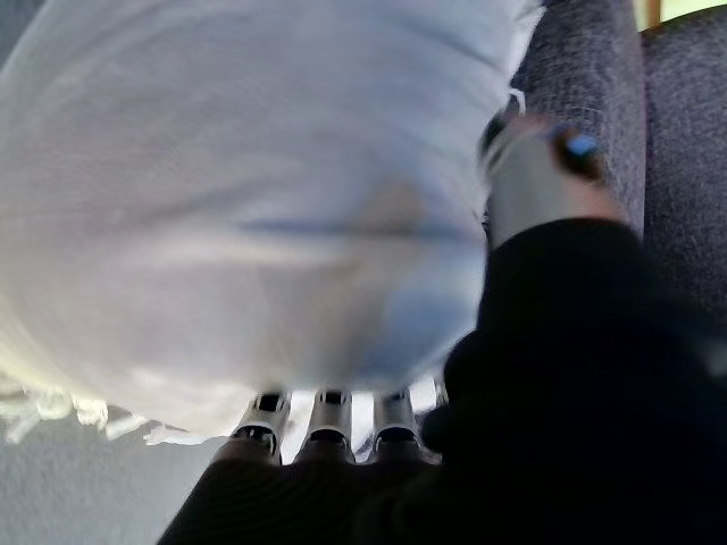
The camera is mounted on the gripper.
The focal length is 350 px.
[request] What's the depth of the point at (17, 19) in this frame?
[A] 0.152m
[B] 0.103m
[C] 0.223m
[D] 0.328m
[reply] [C]
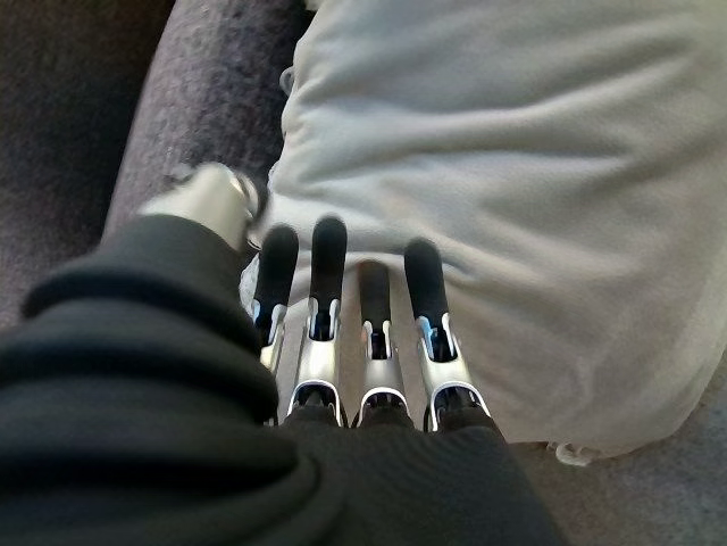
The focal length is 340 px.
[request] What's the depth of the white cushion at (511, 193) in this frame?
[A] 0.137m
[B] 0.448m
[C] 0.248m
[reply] [A]
